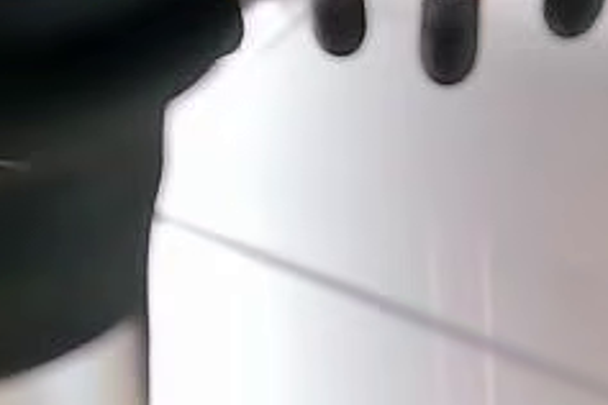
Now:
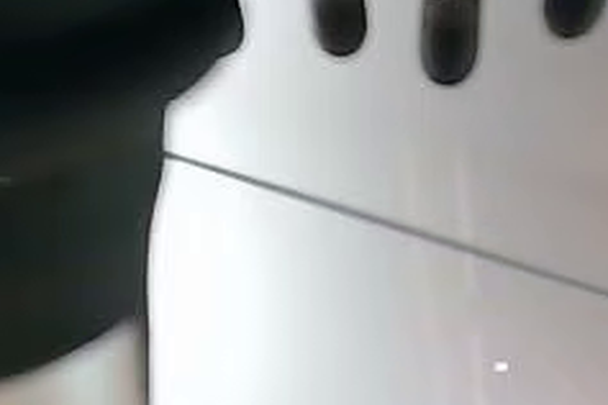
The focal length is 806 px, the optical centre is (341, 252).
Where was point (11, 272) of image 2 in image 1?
on the gripper
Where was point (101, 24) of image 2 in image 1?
on the gripper
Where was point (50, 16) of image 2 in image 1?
on the gripper
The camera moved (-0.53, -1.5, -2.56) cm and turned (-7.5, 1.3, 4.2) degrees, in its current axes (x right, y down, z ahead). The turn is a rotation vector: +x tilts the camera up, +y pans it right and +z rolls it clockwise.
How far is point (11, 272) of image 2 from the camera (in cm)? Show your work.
Match in image 1: it moves with the camera, so can't triangulate
Depth by eye ≈ 6.8 cm
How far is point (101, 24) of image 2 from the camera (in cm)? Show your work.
Match in image 1: it moves with the camera, so can't triangulate
Depth by eye ≈ 6.1 cm
